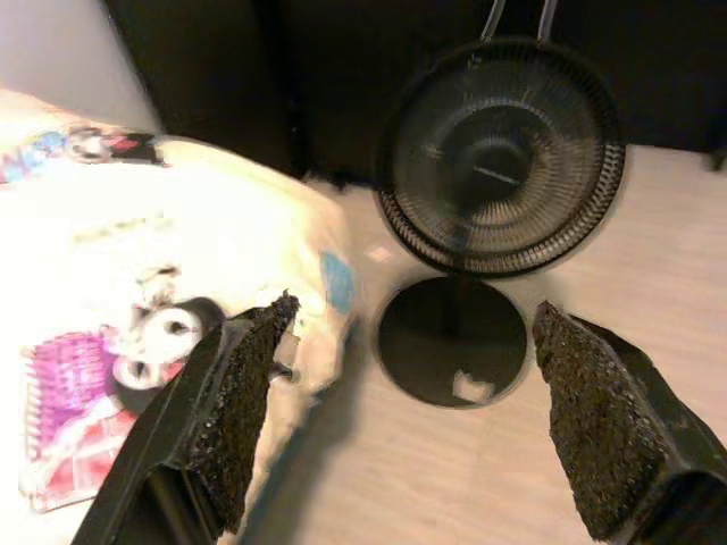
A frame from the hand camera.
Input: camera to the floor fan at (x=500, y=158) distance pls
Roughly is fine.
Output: Estimated at 0.66 metres.
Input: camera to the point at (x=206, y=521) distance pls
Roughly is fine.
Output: Estimated at 0.07 metres.
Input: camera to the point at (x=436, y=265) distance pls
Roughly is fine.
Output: Estimated at 0.73 metres.
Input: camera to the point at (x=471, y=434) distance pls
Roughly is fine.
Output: Estimated at 0.87 metres.
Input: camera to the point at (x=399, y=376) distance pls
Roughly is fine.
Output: Estimated at 0.97 metres.
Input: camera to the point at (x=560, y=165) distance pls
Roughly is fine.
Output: Estimated at 0.65 metres.
